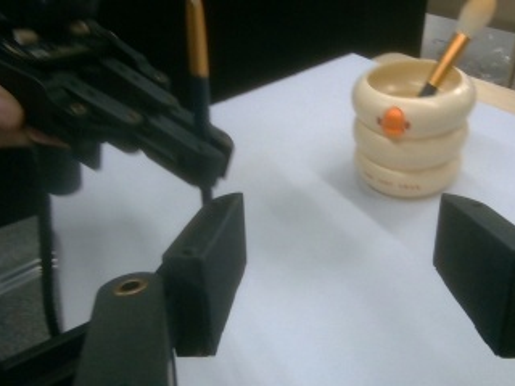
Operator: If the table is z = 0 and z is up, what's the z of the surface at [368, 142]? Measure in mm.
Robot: 55
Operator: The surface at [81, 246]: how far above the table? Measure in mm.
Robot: 0
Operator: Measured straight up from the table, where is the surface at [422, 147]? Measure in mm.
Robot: 59
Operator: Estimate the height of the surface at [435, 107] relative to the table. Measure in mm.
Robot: 93
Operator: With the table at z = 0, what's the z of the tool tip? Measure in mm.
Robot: 147
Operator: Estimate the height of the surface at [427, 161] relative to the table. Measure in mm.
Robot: 46
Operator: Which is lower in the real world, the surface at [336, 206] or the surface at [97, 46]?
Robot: surface at [336, 206]
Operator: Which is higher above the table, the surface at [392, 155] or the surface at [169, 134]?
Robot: surface at [169, 134]
